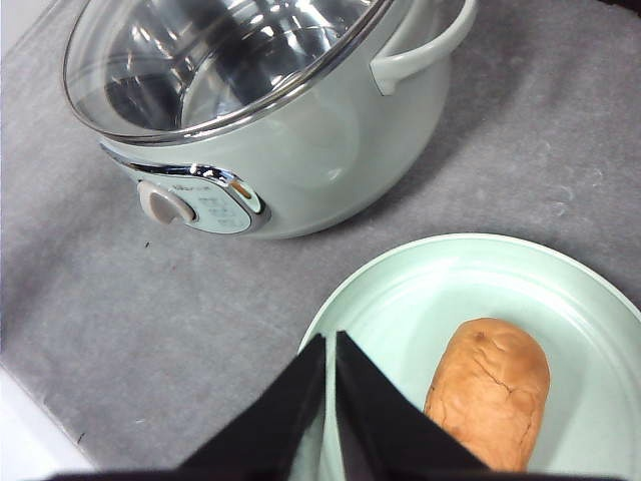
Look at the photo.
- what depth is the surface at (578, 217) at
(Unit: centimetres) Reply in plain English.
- From the lens, the surface at (578, 217) is about 28 centimetres away.
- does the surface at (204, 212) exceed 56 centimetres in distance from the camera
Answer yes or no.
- no
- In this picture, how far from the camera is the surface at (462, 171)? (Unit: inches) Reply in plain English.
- The surface at (462, 171) has a depth from the camera of 13 inches.
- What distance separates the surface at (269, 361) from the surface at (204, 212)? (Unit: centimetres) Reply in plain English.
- The distance from the surface at (269, 361) to the surface at (204, 212) is 11 centimetres.
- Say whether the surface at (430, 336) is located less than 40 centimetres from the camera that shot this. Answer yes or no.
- yes
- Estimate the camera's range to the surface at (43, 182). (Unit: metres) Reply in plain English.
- The distance between the lens and the surface at (43, 182) is 0.50 metres.
